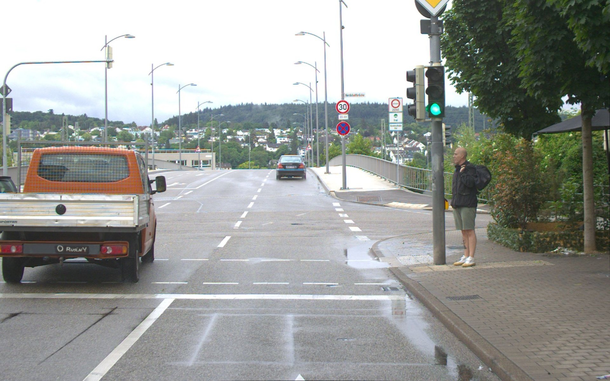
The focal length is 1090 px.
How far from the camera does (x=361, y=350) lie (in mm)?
9619

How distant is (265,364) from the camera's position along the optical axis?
29.1 ft

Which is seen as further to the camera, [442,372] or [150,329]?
[150,329]

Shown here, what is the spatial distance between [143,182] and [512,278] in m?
5.55

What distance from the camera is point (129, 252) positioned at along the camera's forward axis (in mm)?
14067

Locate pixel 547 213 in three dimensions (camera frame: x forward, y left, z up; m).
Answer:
(19.33, -4.34, -0.48)

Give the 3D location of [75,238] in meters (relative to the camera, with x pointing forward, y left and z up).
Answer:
(16.06, 3.35, -0.76)

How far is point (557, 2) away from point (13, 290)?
922 cm

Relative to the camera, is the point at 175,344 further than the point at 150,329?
No

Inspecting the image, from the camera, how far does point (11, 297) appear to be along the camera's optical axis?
1345 cm

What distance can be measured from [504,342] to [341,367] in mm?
1560

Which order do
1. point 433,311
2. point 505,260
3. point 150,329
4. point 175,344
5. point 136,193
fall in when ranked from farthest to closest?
point 505,260 → point 136,193 → point 433,311 → point 150,329 → point 175,344

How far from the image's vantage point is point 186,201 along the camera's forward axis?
39.9m

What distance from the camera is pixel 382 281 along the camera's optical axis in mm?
15775

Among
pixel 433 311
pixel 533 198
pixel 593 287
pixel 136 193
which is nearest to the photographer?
pixel 433 311

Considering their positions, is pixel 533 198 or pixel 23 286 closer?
pixel 23 286

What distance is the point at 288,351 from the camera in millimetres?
9434

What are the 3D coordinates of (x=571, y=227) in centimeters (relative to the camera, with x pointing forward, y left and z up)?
(1873, -462, -71)

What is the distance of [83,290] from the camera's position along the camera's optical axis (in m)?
14.3

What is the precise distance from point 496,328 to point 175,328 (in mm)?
3161

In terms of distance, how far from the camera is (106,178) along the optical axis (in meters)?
16.1

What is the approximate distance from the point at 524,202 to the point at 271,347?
10.7 meters

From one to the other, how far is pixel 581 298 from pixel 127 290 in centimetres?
572
